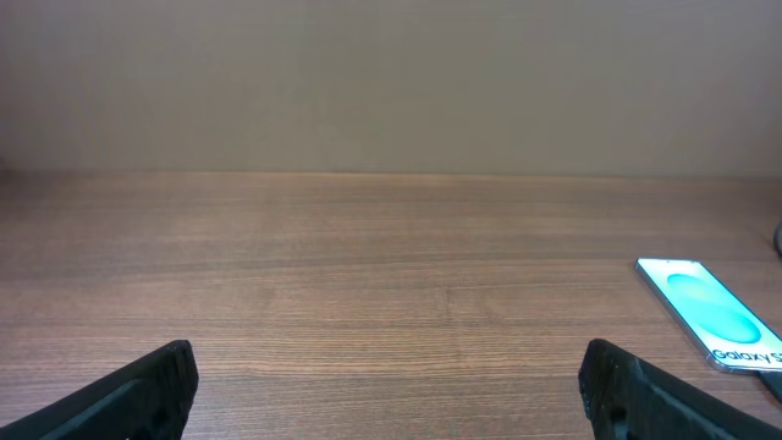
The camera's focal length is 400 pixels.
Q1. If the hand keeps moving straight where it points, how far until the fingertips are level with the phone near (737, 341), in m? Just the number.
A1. 0.180

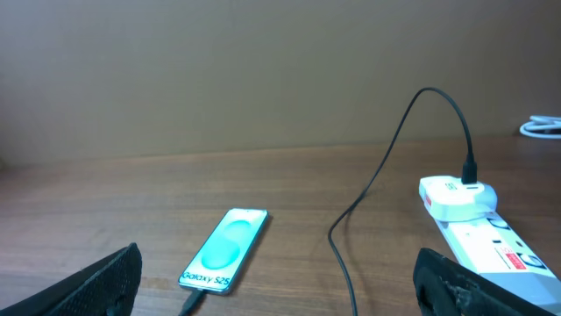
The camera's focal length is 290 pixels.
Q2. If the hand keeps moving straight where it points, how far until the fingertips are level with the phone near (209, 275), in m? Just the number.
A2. 0.172

